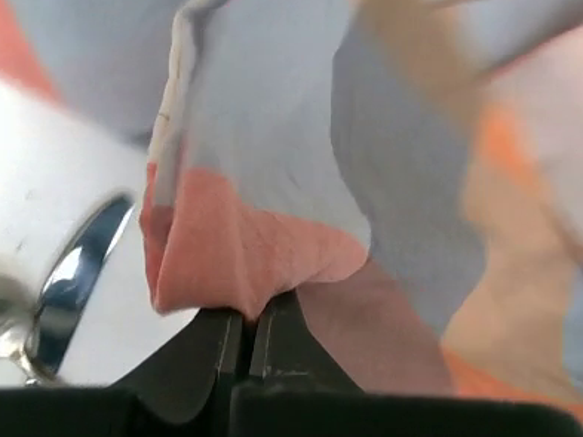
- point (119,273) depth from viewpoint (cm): 28.6
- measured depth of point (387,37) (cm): 28.1
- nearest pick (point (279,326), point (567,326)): point (279,326)
